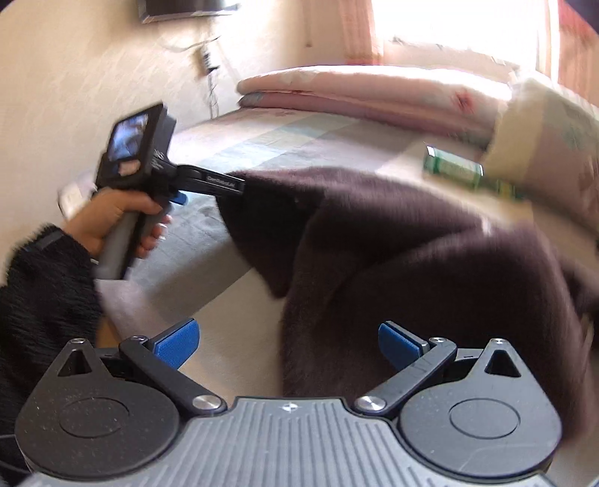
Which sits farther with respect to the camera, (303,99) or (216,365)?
(303,99)

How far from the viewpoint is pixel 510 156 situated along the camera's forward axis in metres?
0.470

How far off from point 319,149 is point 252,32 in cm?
199.3

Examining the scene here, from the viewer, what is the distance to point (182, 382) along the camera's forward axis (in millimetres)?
72

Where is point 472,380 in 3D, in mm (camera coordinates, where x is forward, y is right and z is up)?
(65, 55, -37)

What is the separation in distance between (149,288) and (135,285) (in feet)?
0.094

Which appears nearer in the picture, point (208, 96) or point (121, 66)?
point (121, 66)

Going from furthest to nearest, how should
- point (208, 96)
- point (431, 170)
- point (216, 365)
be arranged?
point (208, 96) > point (431, 170) > point (216, 365)

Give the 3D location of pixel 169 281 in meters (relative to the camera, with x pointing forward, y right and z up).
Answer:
(0.376, -0.171, -0.033)

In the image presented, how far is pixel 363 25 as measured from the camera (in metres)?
2.012

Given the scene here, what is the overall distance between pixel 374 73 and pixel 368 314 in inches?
38.09

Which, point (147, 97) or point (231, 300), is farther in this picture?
point (147, 97)

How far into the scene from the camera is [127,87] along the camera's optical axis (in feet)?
4.303

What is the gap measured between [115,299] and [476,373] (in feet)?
1.389

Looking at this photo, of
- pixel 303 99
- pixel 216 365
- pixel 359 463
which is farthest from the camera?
pixel 303 99

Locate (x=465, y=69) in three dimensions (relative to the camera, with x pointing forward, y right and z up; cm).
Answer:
(167.8, 156.9, 167.0)

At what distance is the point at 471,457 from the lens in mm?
38

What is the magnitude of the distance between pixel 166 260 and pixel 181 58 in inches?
73.11

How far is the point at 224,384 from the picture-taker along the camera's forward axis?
259 mm

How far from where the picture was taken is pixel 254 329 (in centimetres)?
31.0

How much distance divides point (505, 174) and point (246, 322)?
2.093 feet

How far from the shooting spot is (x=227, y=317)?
325 mm

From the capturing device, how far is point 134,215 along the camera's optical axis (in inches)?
11.28
